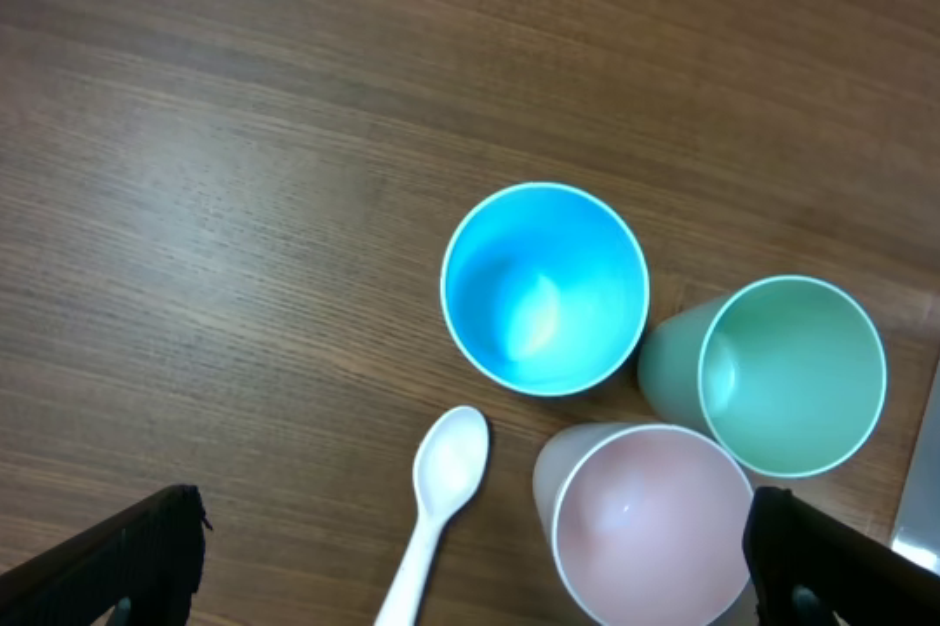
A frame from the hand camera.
Estimate how much forward motion is left before the fingertips draw even with the green cup at pixel (765, 364). Use mm. -> 165
What is the depth gap between the gripper fingertips and the pink cup at pixel (603, 486), along the approach direction only? Use mm. -> 141
tool tip to the blue bowl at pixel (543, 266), distance please
Use mm. -> 195
Estimate the left/right move needed to align the gripper with the spoon. Use mm. Positive means right. -> -12
Looking at the image, how far left or right of the fingertips is the pink cup at pixel (603, 486)? Use mm. Count right as positive. -> +62
